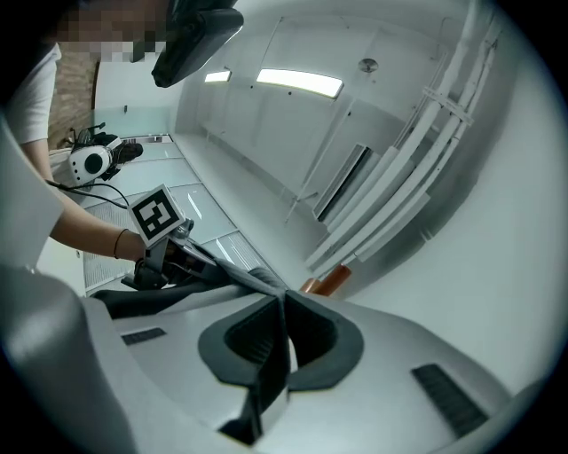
Report the depth value at the spot at (x=234, y=108). Measure in feet.
Answer:
6.6
Can you estimate how far the spot at (x=234, y=108) is from the spot at (x=302, y=243), in feet?
Answer:
9.2
Relative to the camera, is the spot at (x=308, y=176) nearer than the spot at (x=225, y=230)?
Answer:
no
